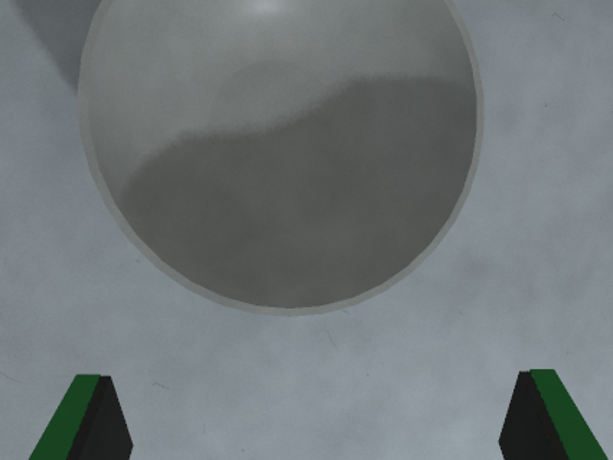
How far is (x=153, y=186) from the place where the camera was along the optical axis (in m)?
0.206

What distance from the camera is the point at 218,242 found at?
0.215m

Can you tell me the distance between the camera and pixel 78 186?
0.218 meters

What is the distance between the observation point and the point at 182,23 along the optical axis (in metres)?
0.207

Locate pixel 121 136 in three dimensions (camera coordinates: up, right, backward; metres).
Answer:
(0.034, -0.067, -0.195)

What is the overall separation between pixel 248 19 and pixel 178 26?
0.030 metres

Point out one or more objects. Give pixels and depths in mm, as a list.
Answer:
- bowl (281, 123): 231 mm

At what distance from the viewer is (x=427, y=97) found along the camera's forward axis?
223 millimetres

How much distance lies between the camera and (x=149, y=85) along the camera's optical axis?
0.677 feet

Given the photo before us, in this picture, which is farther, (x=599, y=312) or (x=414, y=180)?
(x=599, y=312)

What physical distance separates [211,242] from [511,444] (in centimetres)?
13.9

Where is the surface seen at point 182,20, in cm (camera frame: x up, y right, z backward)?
(8.0, -4.7, -20.7)

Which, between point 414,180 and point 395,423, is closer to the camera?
point 414,180

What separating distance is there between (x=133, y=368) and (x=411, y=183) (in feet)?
0.463

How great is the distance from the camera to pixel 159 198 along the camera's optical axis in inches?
8.10

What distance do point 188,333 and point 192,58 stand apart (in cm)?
11.5

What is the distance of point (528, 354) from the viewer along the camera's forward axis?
10.70 inches
